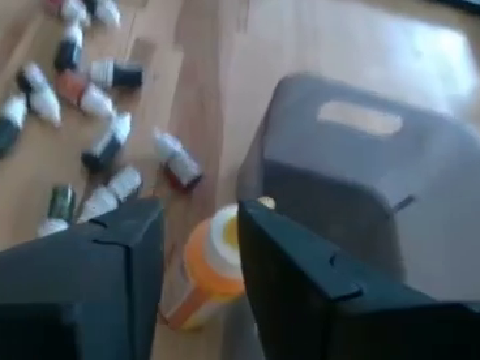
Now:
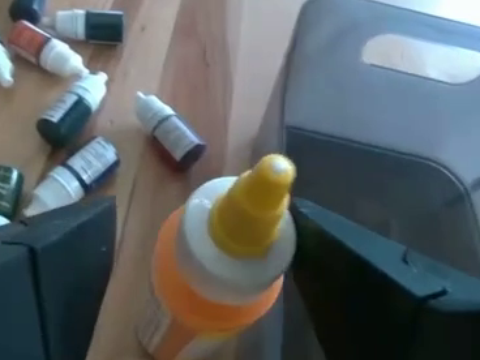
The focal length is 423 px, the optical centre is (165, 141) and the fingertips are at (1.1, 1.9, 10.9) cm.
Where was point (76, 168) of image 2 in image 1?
[114, 189]
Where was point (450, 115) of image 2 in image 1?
[380, 157]
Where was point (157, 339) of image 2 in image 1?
[175, 308]
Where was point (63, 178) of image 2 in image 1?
[104, 195]
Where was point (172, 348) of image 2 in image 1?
[185, 314]
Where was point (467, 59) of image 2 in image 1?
[390, 119]
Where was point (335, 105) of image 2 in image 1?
[300, 146]
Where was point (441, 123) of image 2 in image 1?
[373, 162]
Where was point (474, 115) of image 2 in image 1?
[396, 158]
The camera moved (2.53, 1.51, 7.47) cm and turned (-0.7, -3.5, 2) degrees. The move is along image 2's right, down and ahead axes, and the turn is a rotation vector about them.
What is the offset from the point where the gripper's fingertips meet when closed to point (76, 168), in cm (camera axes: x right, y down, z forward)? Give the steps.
In image 1: (114, 189)
Lens distortion: small
Without the rotation = (114, 189) rotated by (0.7, 3.5, -2) degrees = (142, 185)
Shift in x = 142 − 76 = 66 px
Pixels from centre = 142 − 165 = -23 px
Depth = (focal length × move right − pixels from centre × move ahead) / shift = (423 × 2.53 − (-23) × 7.47) / 66 = (1070.19 − (-171.81)) / 66 = 1242 / 66 = 18.8 cm
Right of the camera = (x − centre x) × depth / focal length = (76 − 165) × 18.8 / 423 = -4.0 cm
Down from the camera = (y − centre y) × depth / focal length = (168 − 141) × 18.8 / 423 = 1.2 cm
Offset = (right, down, depth) − fingertips = (-4.0, 1.2, 18.8) − (1.1, 1.9, 10.9) = (-5.1, -0.7, 7.9) cm
Between the fingers? no
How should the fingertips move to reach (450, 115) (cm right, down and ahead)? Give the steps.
In image 1: (380, 157)
Lens distortion: small
Without the rotation = (380, 157) rotated by (0.7, 3.5, -2) degrees = (414, 144)
Shift in x = 414 − 450 = -36 px
Pixels from centre = 414 − 165 = 249 px
Depth = (focal length × move right − pixels from centre × move ahead) / shift = (423 × 2.53 − 249 × 7.47) / (-36) = (1070.19 − 1860.03) / (-36) = -789.84 / (-36) = 21.9 cm
Right of the camera ≈ 14.9 cm
Down from the camera ≈ -1.3 cm
Offset = (right, down, depth) − fingertips = (14.9, -1.3, 21.9) − (1.1, 1.9, 10.9) = (13.8, -3.2, 11.0) cm
Between the fingers? no
